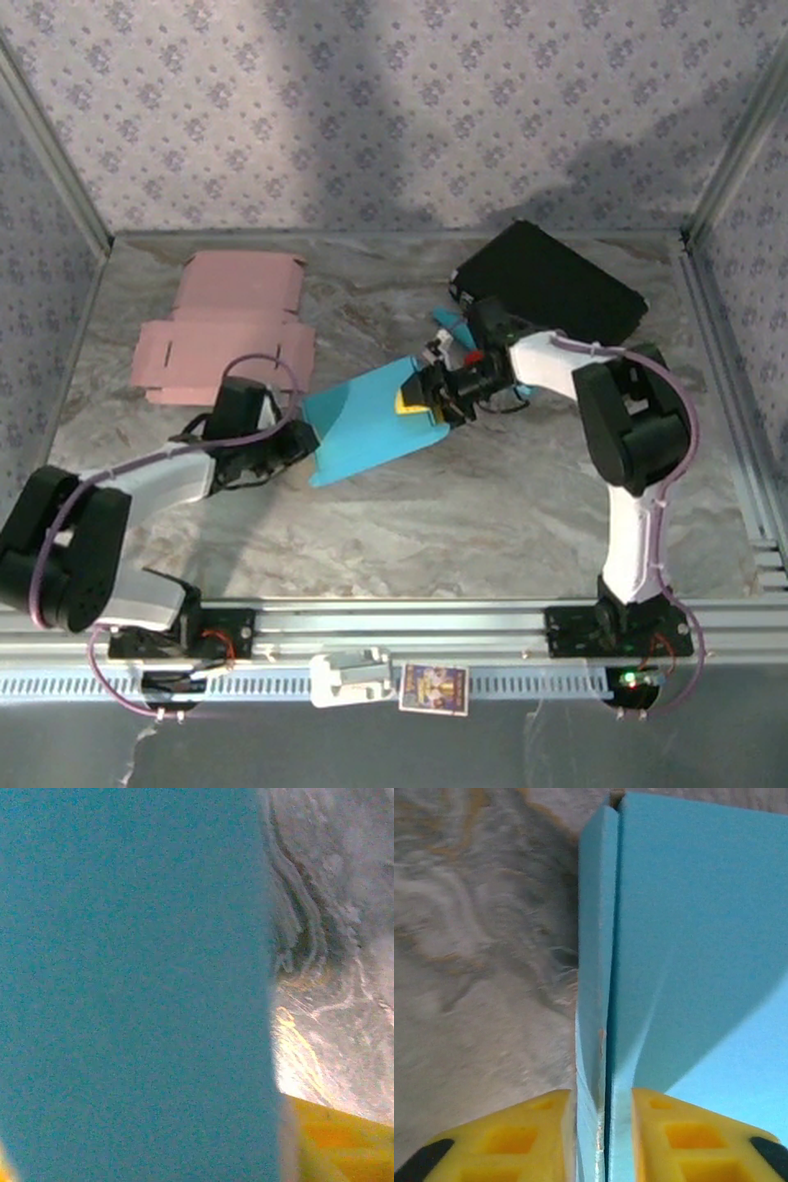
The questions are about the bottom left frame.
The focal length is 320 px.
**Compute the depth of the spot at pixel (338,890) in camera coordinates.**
98 millimetres

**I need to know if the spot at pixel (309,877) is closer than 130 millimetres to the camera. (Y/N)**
Y

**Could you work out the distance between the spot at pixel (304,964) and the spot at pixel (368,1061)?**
38 millimetres

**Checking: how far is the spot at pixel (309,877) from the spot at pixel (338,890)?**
11 millimetres

